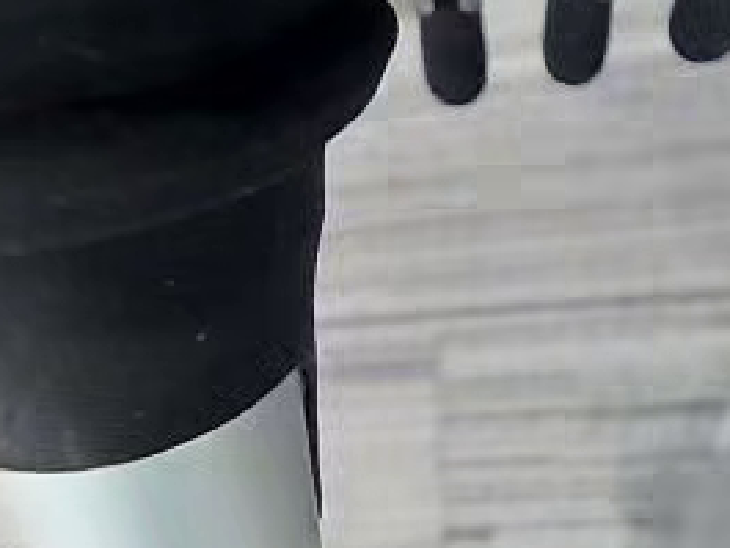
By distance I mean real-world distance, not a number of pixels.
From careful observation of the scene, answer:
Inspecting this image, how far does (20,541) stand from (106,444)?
0.013 m

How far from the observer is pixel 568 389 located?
557 mm

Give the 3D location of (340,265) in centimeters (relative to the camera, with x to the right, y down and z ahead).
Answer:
(-1.9, -0.7, 64.1)

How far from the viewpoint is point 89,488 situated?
0.073 metres

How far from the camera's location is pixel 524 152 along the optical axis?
1.940ft

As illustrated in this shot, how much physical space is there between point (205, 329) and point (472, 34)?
122mm

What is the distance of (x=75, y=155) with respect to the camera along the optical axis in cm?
5.6

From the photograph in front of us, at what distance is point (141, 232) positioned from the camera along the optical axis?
0.062 metres

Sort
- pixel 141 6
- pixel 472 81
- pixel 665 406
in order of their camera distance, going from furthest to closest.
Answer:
pixel 665 406 → pixel 472 81 → pixel 141 6

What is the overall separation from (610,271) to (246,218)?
1.695 feet

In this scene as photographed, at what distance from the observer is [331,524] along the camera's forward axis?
617 millimetres

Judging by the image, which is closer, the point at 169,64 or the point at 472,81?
the point at 169,64

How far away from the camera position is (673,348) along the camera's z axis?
1.740 ft

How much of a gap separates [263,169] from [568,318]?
52.2 centimetres

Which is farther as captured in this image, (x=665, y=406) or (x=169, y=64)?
(x=665, y=406)

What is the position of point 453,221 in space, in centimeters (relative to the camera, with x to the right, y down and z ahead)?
(6.2, -3.8, 60.8)

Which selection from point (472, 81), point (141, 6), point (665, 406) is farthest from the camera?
point (665, 406)

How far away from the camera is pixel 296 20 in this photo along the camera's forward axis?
0.061 metres

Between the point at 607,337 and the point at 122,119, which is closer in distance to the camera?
the point at 122,119

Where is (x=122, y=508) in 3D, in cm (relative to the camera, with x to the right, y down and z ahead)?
(-1.9, 1.8, 7.4)

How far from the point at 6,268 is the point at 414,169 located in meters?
0.573

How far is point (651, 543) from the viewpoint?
0.522 m
